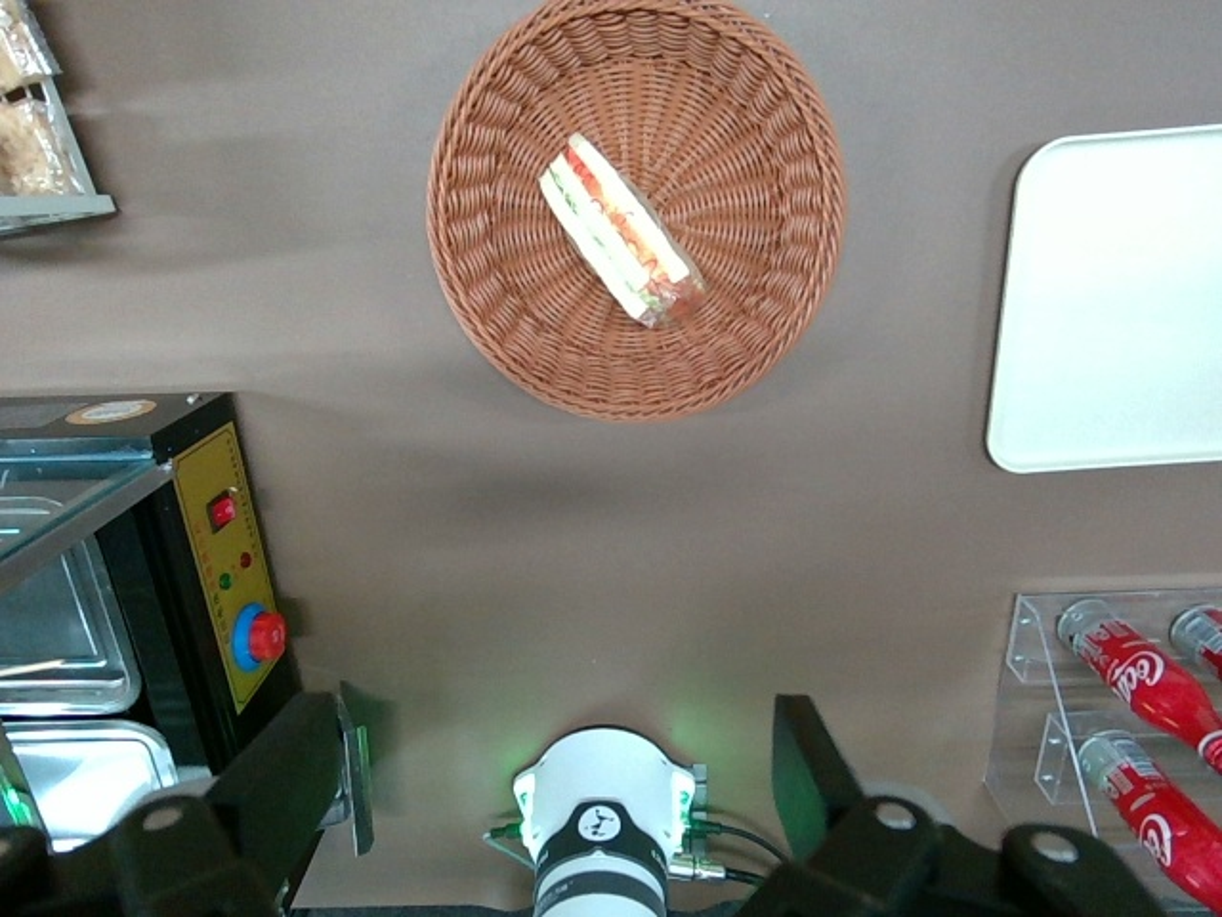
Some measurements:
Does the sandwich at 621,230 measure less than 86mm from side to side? yes
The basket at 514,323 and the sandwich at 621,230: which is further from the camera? the basket
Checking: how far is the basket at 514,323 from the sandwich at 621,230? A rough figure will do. 135mm
